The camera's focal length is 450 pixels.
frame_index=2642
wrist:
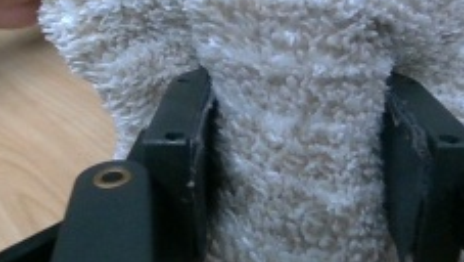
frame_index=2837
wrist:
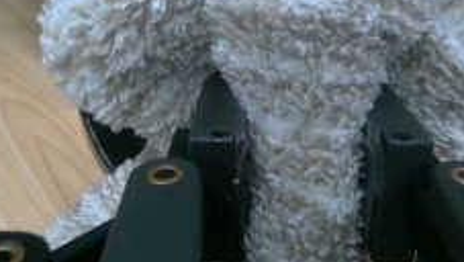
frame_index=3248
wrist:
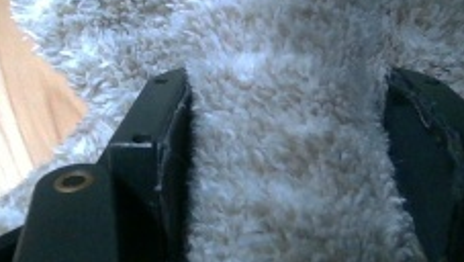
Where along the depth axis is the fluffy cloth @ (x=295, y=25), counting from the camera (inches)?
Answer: Approx. 4.1 inches
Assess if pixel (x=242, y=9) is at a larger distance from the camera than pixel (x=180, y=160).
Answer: Yep
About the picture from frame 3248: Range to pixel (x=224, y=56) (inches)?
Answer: Approx. 3.9 inches
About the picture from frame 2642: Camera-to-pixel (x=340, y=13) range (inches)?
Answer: Approx. 3.3 inches
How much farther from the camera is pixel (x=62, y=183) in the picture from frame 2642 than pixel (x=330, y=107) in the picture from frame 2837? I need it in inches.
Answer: 7.4 inches
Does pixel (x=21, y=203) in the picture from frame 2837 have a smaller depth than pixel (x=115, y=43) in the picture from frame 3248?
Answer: Nope
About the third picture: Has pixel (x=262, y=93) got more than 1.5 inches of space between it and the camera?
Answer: Yep
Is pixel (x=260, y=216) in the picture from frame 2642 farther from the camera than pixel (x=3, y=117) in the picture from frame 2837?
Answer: Nope
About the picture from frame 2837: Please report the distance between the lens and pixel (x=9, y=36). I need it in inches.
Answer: Approx. 11.8 inches
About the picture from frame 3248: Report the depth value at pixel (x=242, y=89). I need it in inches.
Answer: Approx. 3.7 inches
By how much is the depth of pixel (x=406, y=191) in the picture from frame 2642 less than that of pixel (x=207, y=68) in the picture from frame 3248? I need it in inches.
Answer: 0.8 inches
